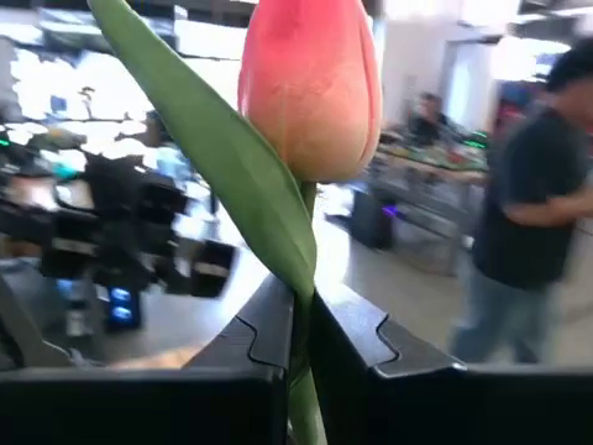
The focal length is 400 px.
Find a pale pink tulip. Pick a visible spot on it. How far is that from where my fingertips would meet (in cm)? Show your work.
Where the fingertips would meet: at (305, 288), depth ≈ 10.9 cm
Pale pink tulip: at (309, 80), depth ≈ 10.0 cm
Forward = object depth − fingertip depth = 10.0 − 10.9 = -0.9 cm
Right of the fingertips ≈ 0.0 cm
Down from the fingertips ≈ -5.3 cm
Distance = √(forward² + right² + down²) = √((-0.9)² + 0.0² + (-5.3)²) = 5.4 cm
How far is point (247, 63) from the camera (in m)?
0.10
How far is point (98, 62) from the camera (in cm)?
404.7
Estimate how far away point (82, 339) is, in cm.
204.6
